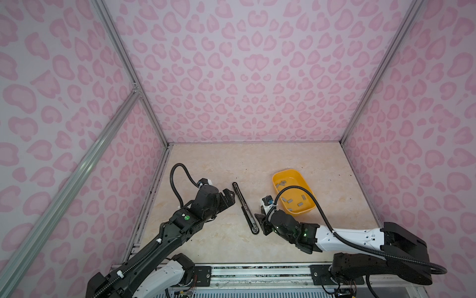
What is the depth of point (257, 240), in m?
0.84
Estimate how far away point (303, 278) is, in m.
0.75
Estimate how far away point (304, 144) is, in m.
1.23
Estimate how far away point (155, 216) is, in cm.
91.8
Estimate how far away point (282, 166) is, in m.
1.11
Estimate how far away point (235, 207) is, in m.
0.94
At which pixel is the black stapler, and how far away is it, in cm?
(253, 227), 85.3 cm
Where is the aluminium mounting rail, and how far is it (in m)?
(294, 280), 0.737 m
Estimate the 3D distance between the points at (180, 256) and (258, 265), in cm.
32.4
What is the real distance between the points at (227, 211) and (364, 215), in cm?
68.5
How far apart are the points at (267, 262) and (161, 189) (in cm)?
66.2
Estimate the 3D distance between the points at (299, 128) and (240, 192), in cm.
56.4
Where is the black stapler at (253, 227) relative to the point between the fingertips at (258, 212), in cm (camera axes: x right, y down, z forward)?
-1.7, 8.1, 4.4
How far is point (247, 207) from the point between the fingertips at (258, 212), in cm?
12.9
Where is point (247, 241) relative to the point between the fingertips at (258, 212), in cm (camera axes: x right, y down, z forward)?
-4.6, 13.9, 3.0
